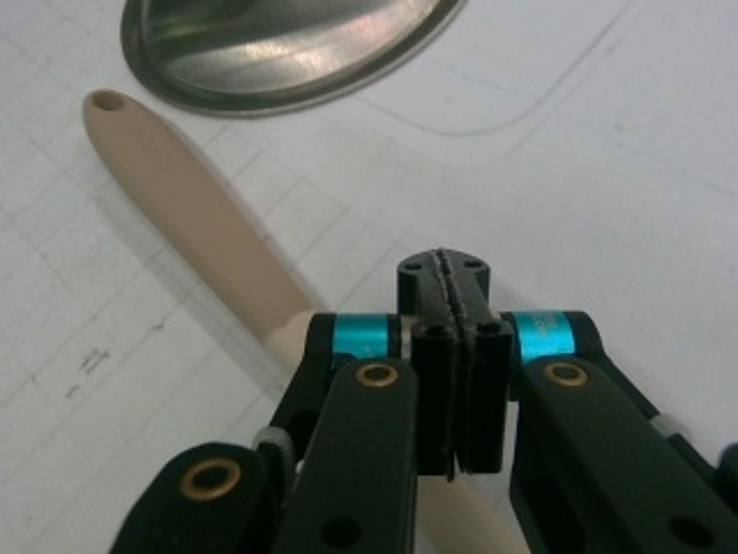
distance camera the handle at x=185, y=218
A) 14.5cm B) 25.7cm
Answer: A
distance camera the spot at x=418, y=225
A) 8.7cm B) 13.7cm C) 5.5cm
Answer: B
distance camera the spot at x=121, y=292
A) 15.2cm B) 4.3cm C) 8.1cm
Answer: A
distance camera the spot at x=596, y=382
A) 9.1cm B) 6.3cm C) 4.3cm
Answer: B
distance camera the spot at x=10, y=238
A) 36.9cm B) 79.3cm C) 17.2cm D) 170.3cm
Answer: C
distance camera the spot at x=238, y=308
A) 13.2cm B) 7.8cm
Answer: A
